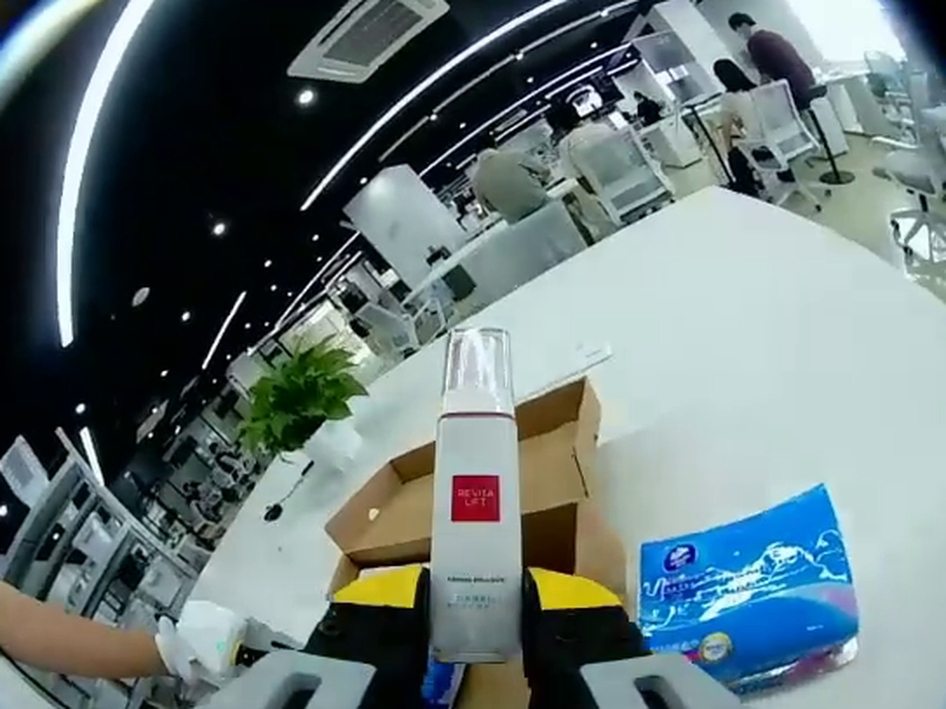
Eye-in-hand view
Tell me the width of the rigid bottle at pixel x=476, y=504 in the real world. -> roughly 1.0 inches
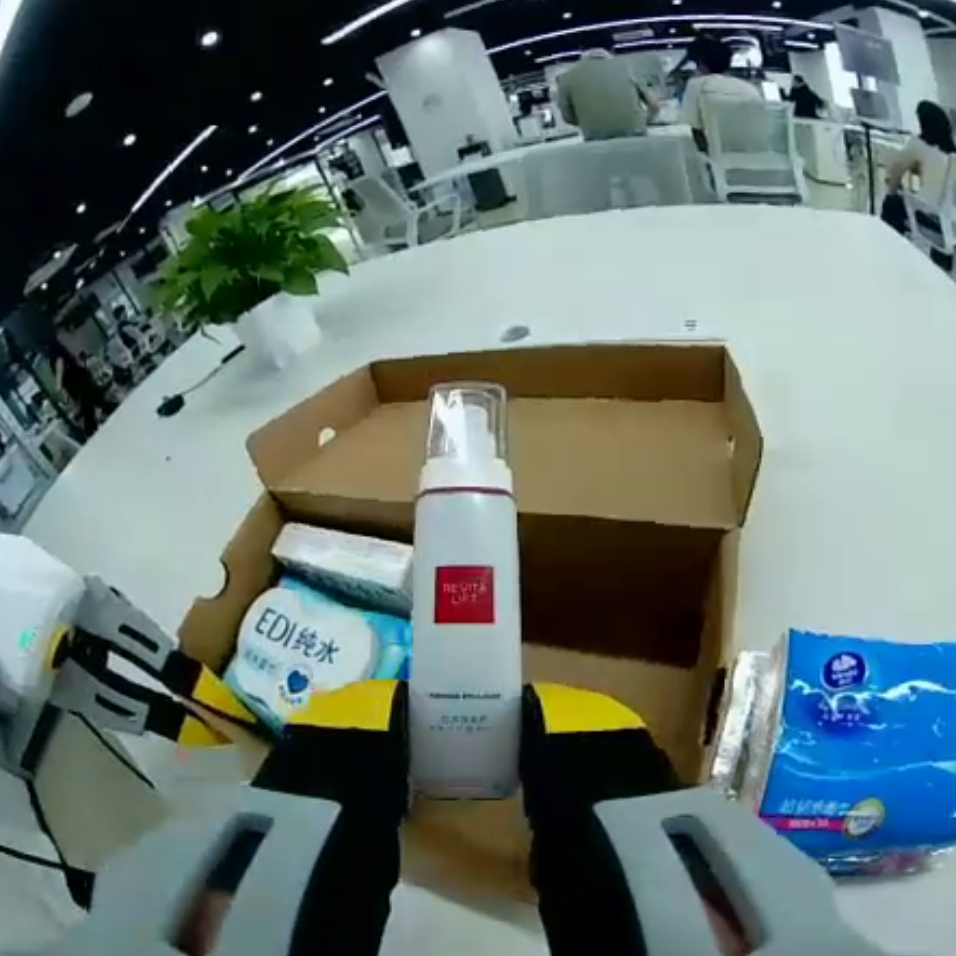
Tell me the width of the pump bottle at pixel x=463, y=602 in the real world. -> roughly 1.0 inches
